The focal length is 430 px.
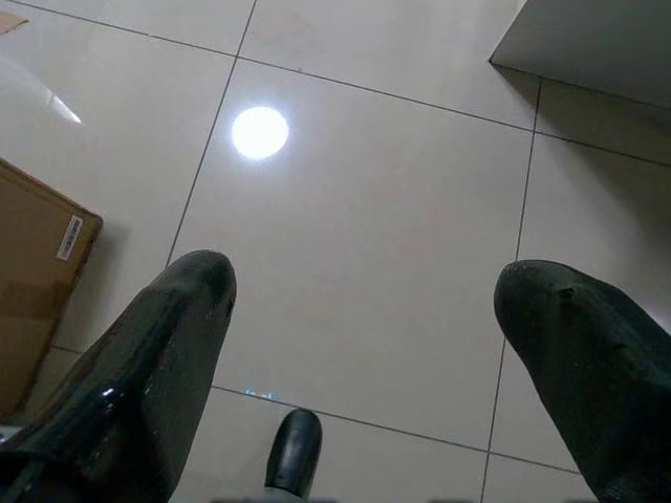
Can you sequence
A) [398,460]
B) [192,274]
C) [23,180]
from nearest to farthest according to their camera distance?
[192,274] < [23,180] < [398,460]

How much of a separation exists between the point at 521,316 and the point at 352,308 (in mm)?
603

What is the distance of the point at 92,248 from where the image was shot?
692mm

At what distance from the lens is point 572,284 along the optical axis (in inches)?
3.04

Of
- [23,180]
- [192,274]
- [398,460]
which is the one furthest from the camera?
[398,460]

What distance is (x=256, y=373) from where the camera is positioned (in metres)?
0.660

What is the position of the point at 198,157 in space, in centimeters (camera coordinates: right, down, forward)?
(-23.6, -15.7, 73.0)

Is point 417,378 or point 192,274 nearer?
point 192,274

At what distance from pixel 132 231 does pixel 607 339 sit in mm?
738

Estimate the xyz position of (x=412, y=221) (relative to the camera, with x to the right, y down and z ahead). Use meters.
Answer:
(0.128, -0.047, 0.724)

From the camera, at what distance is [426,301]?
27.46 inches

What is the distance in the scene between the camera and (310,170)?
73.2 centimetres

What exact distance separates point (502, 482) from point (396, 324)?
28.1 centimetres

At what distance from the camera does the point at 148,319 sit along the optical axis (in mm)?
67

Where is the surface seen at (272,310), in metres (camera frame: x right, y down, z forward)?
(-0.103, 0.098, 0.683)

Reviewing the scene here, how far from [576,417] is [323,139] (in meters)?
0.706

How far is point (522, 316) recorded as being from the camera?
9.2 centimetres

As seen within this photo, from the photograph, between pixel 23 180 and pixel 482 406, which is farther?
pixel 482 406

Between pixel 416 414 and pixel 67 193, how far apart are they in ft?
2.209

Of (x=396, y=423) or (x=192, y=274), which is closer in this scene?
(x=192, y=274)

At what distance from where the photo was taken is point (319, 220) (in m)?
0.716

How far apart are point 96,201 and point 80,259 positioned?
101mm

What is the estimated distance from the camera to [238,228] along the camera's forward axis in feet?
2.326
